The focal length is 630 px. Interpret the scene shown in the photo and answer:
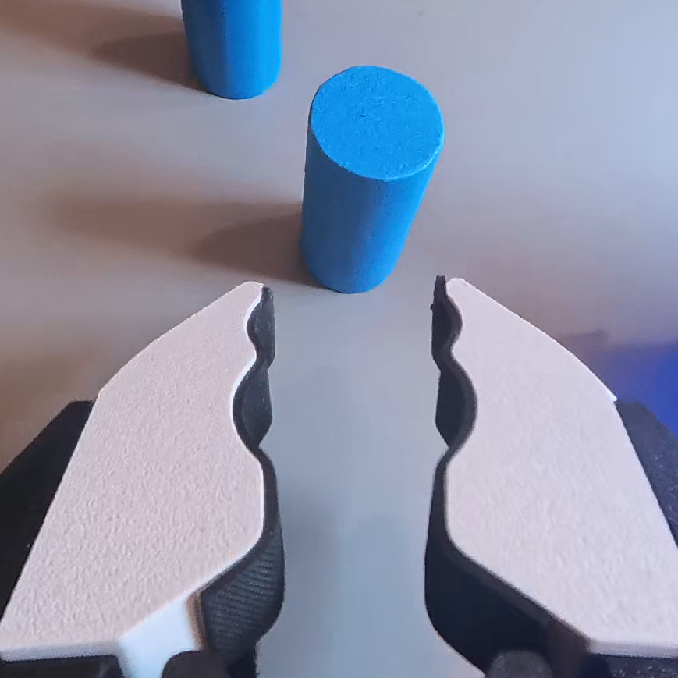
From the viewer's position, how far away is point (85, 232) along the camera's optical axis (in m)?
0.185

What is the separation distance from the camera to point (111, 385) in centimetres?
9.8

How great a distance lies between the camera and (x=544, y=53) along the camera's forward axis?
224 mm

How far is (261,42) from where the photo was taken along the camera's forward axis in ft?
0.608

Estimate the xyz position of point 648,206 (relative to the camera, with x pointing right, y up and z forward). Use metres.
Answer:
(0.104, 0.045, 0.208)

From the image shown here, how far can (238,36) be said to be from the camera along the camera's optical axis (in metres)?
0.179

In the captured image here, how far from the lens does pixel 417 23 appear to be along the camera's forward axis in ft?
0.731

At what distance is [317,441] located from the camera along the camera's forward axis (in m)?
0.172

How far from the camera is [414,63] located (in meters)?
0.217

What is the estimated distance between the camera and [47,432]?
3.53 inches

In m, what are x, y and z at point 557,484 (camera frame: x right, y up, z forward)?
(0.028, -0.018, 0.079)
